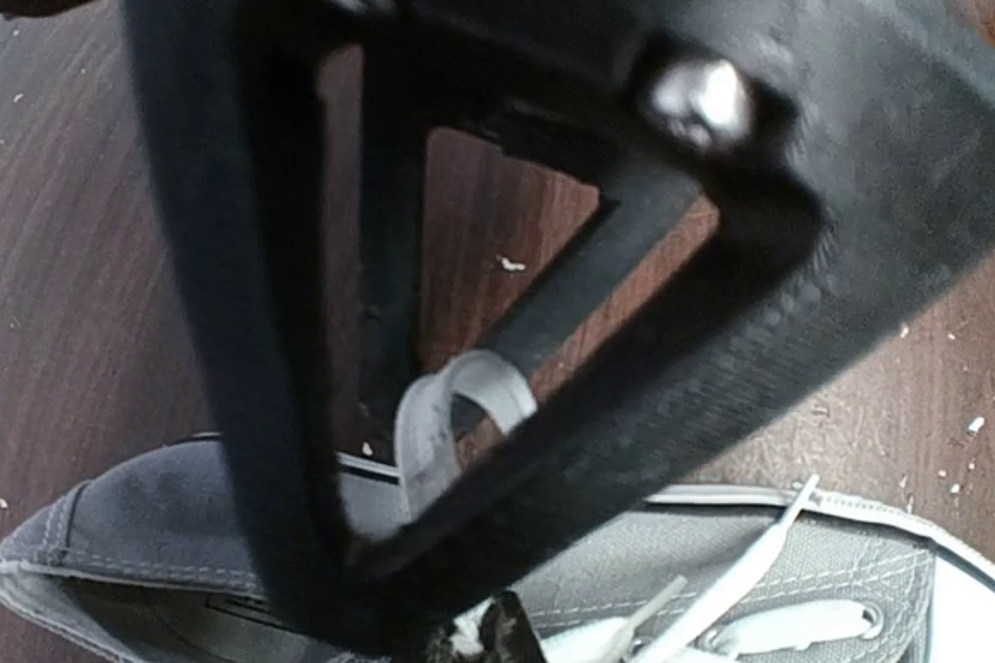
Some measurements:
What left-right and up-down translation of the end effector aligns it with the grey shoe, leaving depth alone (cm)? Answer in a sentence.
Move 7.9 cm right and 0.5 cm down to align with the grey shoe.

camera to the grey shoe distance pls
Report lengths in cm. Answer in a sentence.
It's 8.9 cm away.

